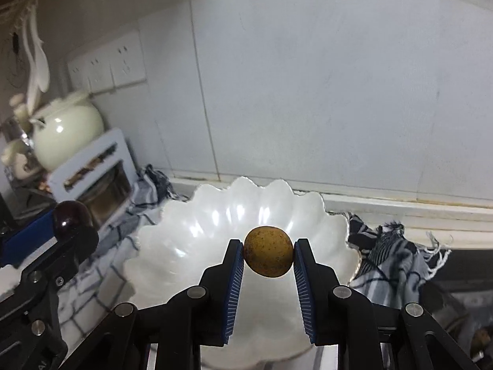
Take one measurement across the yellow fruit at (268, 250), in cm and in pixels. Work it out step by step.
Physical size ≈ 2.6 cm
Edges: (268, 226), (268, 277)
Size in the image = 277 − 226 = 51 px
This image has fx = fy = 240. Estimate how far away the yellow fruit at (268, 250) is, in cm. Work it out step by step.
Depth = focal length × physical size ÷ size in the image = 240 × 2.6 ÷ 51 = 12.2 cm
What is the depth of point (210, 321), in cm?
6.7
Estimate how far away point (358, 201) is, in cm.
36.2
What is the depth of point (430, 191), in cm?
32.7
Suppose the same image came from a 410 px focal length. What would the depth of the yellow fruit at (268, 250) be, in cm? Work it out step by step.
Depth = focal length × physical size ÷ size in the image = 410 × 2.6 ÷ 51 = 20.9 cm
